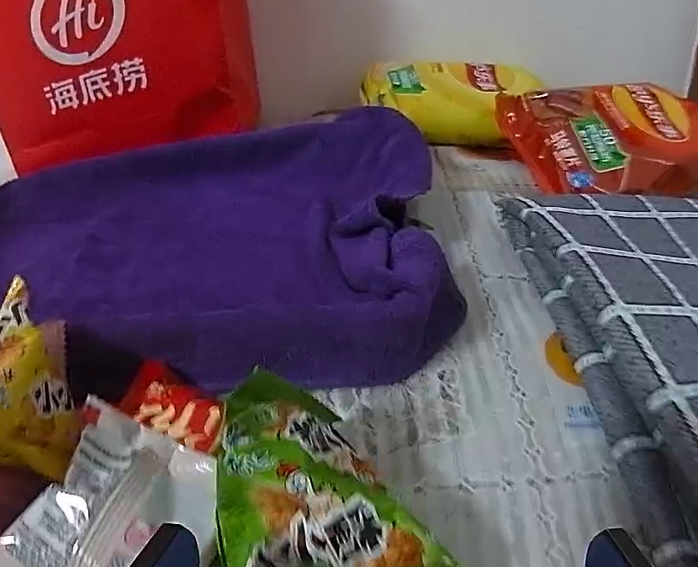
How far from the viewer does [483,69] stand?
418 mm

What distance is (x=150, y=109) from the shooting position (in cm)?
38.2

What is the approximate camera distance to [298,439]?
0.129 m

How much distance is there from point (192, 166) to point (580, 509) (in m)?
0.327

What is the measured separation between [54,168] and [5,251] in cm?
7.8

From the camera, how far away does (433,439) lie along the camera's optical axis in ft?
0.590

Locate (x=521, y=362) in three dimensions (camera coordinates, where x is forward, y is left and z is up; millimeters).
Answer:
(206, -72, -32)

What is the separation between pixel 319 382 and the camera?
0.660 feet

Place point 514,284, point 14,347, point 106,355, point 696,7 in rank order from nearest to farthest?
point 14,347 → point 106,355 → point 514,284 → point 696,7

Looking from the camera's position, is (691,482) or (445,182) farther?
(445,182)

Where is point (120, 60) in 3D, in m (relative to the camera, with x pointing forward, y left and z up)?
(0.352, 0.178, 0.182)

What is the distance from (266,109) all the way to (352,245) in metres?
0.308

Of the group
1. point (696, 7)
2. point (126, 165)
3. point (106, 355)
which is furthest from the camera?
point (696, 7)

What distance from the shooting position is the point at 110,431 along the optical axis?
154 millimetres

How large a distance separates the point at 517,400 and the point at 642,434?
0.171 feet

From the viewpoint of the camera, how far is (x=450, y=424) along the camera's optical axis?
18.5 cm

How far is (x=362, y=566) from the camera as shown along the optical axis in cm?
11.4

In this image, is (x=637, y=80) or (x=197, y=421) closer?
(x=197, y=421)

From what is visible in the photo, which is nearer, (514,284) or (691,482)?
(691,482)

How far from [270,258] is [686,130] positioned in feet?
1.023

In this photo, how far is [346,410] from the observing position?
19.4 cm

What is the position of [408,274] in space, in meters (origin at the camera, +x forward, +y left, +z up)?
(0.198, -0.023, 0.004)

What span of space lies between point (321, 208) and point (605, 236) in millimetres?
159
